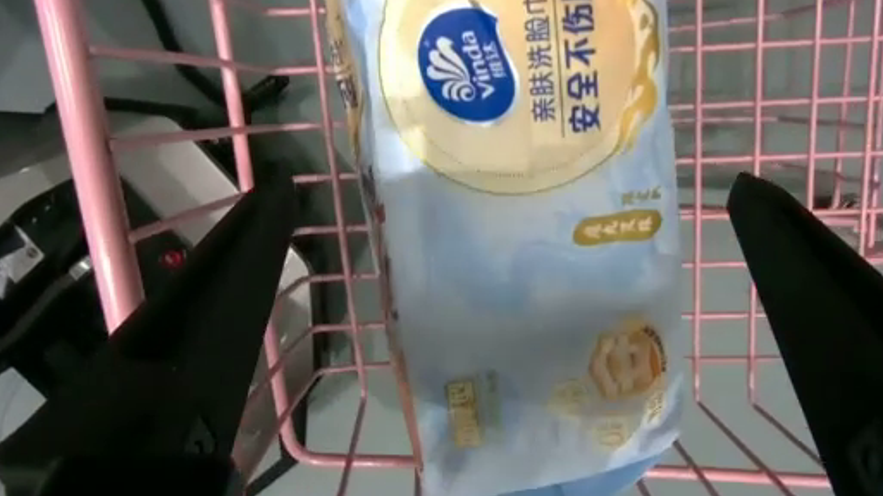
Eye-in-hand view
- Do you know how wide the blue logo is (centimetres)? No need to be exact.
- Approximately 2 cm
